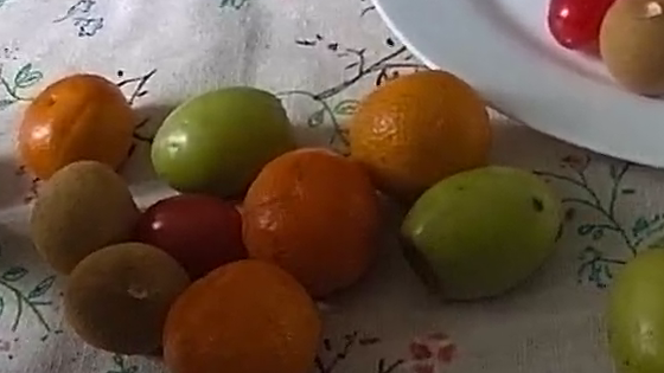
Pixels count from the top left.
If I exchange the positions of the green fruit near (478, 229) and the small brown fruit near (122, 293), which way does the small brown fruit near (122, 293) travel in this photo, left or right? Right.
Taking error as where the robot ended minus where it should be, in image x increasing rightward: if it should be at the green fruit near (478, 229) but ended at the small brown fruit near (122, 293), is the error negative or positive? Negative.
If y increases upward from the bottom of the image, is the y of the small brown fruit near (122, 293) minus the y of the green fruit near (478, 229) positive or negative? Negative.
